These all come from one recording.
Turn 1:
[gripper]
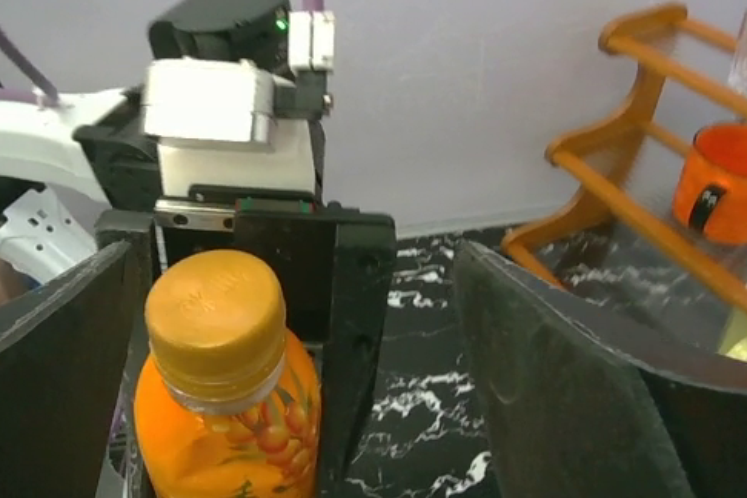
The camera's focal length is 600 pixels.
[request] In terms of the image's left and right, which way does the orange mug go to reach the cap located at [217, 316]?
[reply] Left
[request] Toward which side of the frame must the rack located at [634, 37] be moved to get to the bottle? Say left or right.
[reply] Left
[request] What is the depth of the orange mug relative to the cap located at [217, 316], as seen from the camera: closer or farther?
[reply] Farther
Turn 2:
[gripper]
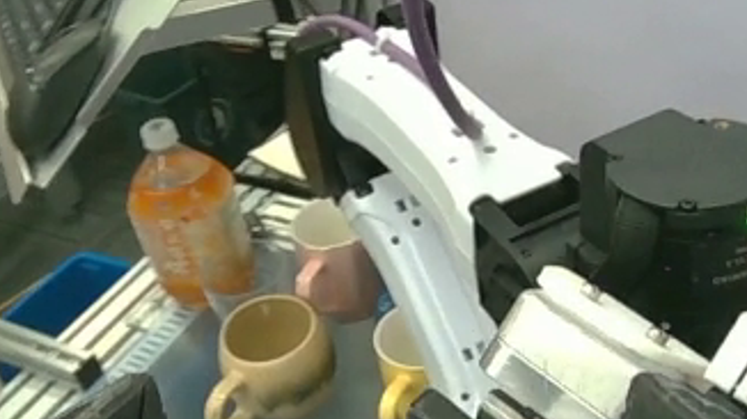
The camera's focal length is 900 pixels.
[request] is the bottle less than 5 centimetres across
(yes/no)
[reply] No
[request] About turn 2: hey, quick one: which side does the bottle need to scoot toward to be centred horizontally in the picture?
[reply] Right
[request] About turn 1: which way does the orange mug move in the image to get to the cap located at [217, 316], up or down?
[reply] Down
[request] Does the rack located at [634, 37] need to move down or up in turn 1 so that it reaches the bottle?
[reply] Down
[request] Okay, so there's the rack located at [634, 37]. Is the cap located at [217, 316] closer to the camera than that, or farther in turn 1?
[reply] Closer
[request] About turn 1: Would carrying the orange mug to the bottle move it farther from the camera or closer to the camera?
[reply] Closer
